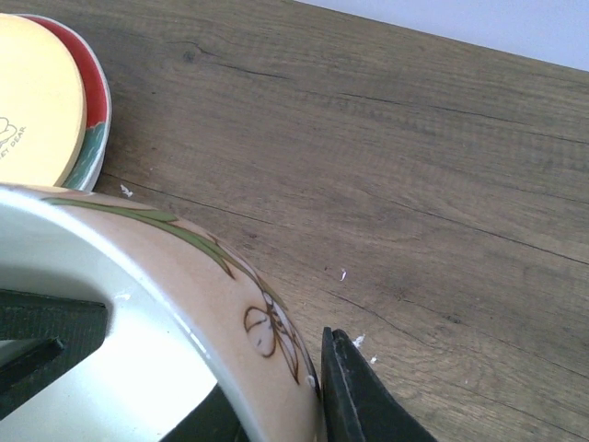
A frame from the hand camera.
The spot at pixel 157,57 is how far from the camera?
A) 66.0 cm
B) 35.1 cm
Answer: B
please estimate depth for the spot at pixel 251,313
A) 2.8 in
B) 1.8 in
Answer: A
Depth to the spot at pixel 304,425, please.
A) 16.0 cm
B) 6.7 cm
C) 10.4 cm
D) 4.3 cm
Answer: B
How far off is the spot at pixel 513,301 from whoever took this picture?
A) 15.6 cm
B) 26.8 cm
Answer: B
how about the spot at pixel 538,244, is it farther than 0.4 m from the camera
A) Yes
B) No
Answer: B
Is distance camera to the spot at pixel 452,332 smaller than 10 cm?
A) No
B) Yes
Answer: A
